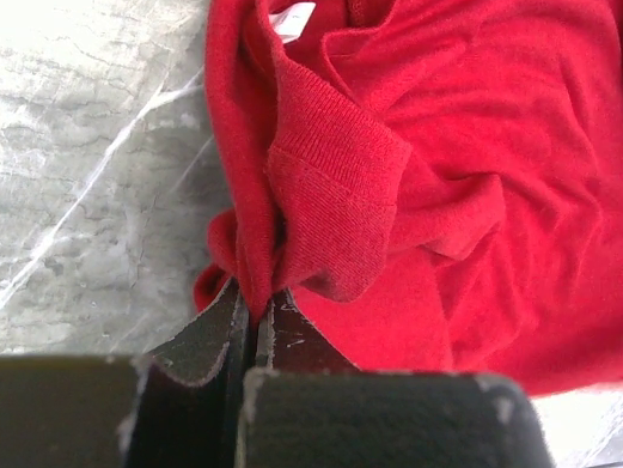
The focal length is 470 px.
closest to lens, the dark red short-sleeved cloth t-shirt seen at (475, 171) or point (78, 85):
point (78, 85)
depth order the small white neck label seen at (292, 19) vs point (163, 5) - farther:
the small white neck label seen at (292, 19)
point (171, 198) depth (from camera):
196 millimetres
